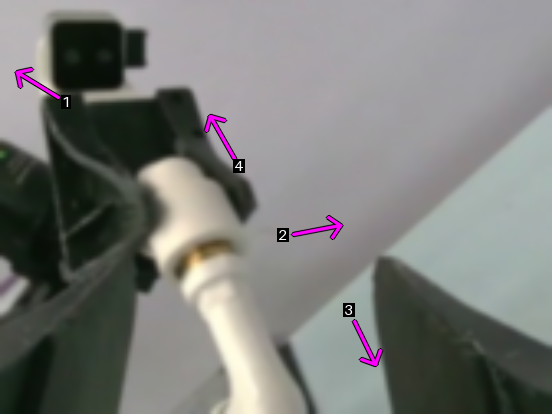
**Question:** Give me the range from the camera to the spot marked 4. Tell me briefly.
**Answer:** 0.750 metres from the camera.

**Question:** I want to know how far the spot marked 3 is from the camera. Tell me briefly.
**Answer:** Maybe 0.674 metres.

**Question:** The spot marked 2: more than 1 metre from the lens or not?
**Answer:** no

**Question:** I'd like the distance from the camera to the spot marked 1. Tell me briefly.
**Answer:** 0.679 metres.

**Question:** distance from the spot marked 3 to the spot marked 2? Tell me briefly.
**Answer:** Looks like 0.227 metres.

